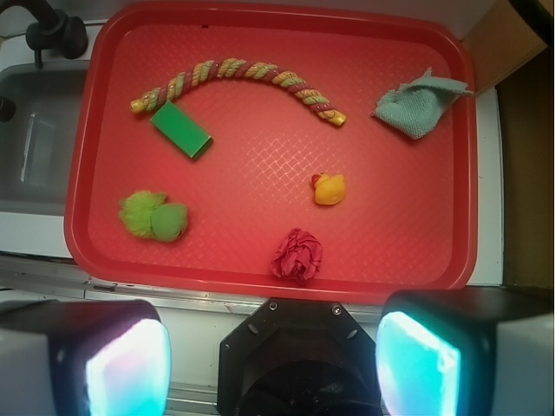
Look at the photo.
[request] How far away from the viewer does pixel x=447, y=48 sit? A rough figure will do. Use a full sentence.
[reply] Along the camera's viewing axis, pixel x=447, y=48 is 299 millimetres out.
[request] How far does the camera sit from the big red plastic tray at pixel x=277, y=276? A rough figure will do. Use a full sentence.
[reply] The camera is separated from the big red plastic tray at pixel x=277, y=276 by 261 millimetres.
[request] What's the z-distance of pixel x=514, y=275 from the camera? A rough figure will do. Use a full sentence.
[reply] The scene depth at pixel x=514, y=275 is 275 millimetres.
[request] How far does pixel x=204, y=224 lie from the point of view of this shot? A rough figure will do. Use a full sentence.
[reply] The estimated depth of pixel x=204, y=224 from the camera is 291 millimetres.
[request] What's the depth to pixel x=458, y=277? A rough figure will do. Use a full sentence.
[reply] Looking through the camera, pixel x=458, y=277 is about 272 millimetres away.
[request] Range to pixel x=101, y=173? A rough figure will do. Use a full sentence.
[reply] The distance between the lens and pixel x=101, y=173 is 299 millimetres.
